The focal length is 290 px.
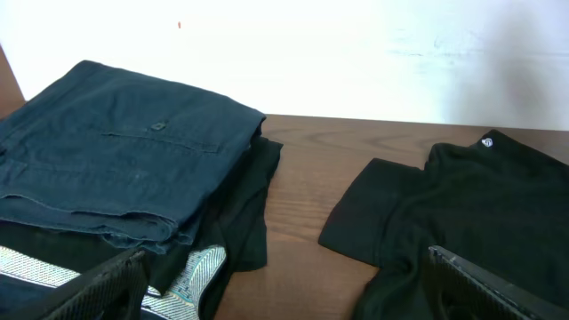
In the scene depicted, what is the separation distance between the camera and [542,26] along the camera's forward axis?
0.501 m

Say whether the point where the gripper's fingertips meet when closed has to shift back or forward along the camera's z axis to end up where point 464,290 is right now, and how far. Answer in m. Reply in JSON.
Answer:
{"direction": "back", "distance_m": 0.021}

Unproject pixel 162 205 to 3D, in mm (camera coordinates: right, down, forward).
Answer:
(-96, 35, 223)

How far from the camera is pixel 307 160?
46.0 centimetres

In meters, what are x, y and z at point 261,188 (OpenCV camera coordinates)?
(-0.028, 0.032, 0.334)

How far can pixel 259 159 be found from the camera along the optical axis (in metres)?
0.359

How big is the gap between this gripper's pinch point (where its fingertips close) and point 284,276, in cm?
20.1

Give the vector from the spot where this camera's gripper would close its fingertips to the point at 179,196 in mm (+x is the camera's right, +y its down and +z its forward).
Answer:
(-86, -4, 138)

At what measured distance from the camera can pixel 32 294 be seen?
0.218 meters

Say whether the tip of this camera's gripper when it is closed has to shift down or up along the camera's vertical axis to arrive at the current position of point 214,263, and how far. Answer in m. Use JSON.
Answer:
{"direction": "down", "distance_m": 0.052}

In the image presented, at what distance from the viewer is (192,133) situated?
290 mm

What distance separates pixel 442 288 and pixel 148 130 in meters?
0.282

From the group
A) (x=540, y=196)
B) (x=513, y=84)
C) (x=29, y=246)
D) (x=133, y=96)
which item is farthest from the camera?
(x=513, y=84)

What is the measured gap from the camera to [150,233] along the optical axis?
220 mm

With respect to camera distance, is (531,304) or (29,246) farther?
(29,246)

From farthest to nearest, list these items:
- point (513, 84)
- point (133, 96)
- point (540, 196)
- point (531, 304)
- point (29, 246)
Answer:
1. point (513, 84)
2. point (540, 196)
3. point (133, 96)
4. point (29, 246)
5. point (531, 304)

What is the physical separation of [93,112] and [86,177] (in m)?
0.090

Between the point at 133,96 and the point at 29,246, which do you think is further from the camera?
the point at 133,96

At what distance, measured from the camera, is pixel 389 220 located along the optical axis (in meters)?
0.349

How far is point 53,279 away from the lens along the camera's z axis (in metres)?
0.218

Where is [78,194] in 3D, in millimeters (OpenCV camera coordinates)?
(-165, 27, 227)

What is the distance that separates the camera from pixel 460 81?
0.555m

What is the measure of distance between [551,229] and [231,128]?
400mm

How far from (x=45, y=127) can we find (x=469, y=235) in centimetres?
46.4

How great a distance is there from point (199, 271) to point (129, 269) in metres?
0.167

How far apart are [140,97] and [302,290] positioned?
26.7 centimetres

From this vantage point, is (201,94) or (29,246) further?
(201,94)
